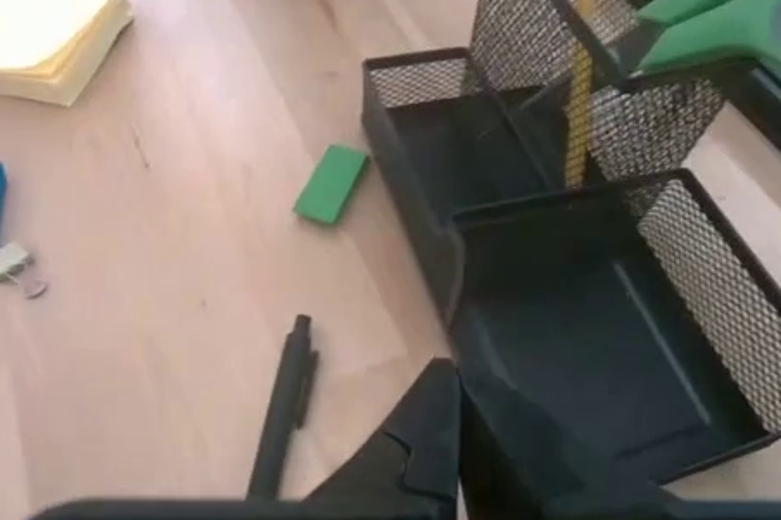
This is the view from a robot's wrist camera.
Input: What is the distance between the tiny binder clip near (x=14, y=270) and the green eraser near (x=330, y=183), measured point to point?
Output: I get 135 mm.
Input: Does the width of the green eraser near (x=330, y=183) exceed 40 mm? (yes/no)
Output: No
